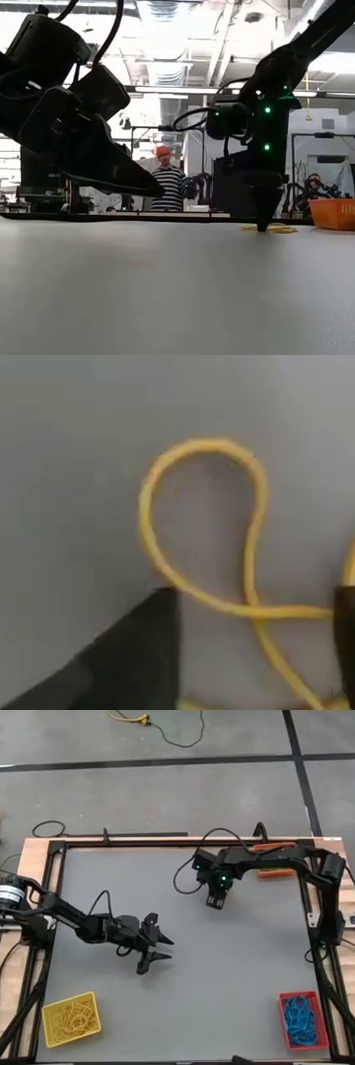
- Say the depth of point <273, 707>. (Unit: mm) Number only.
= 107
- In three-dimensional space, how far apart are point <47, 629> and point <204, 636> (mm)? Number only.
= 29
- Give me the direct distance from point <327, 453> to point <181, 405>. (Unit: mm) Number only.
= 27
